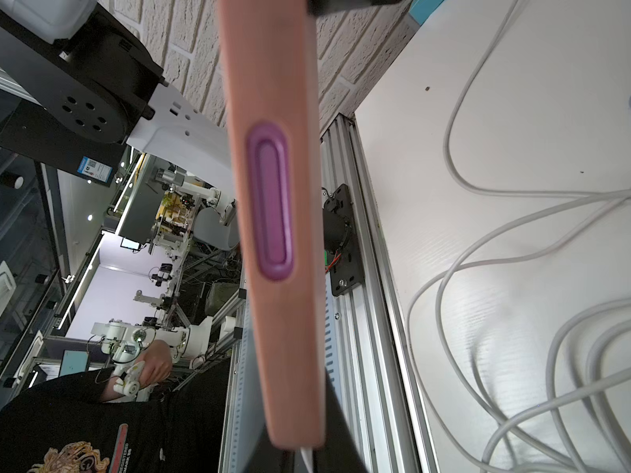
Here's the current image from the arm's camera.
- Can you tell how far the surface at (546, 382) is from the camera? Report lengths in m.
- about 0.213 m
- Judge whether the surface at (576, 54) lies more than 0.1 m away from the camera. Return a boolean.
- true
- Could you estimate how far the surface at (434, 95) is from the camera? Report lengths in m.
- about 0.397 m
- At what distance from the camera does the surface at (496, 175) appear? Report lengths in m.
- about 0.287 m
